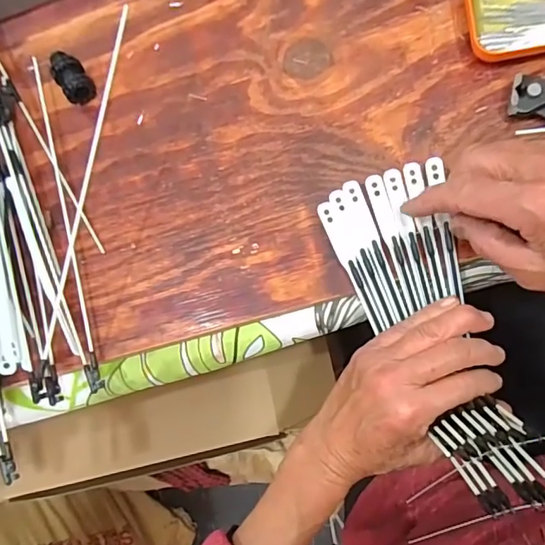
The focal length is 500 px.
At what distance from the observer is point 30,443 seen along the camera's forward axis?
0.511 m

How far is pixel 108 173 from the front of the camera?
0.422m

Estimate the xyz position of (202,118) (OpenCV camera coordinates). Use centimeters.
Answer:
(-5.2, -11.6, 41.2)

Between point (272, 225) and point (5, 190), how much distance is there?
20.2 centimetres

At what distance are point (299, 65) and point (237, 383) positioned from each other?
28.9 centimetres

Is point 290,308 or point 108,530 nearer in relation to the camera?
point 290,308

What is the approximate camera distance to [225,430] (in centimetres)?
49.5

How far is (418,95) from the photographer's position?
37.7 cm

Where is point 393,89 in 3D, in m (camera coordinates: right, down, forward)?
(0.090, -0.133, 0.381)

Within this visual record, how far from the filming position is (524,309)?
21.43 inches

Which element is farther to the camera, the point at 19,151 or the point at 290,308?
the point at 19,151

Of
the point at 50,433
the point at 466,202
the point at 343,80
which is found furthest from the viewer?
the point at 50,433

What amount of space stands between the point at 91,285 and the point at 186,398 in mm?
161

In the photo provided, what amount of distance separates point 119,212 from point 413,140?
23.0cm

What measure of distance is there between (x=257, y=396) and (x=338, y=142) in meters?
0.255

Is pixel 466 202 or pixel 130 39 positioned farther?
pixel 130 39

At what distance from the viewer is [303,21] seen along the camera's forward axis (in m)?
0.410

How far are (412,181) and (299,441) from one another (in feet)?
0.661

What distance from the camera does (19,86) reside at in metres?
0.449

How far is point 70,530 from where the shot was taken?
852 mm

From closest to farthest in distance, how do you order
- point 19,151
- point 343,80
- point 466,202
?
1. point 466,202
2. point 343,80
3. point 19,151

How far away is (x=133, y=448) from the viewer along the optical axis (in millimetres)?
500

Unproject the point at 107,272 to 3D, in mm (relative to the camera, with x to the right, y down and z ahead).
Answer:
(-126, 2, 405)
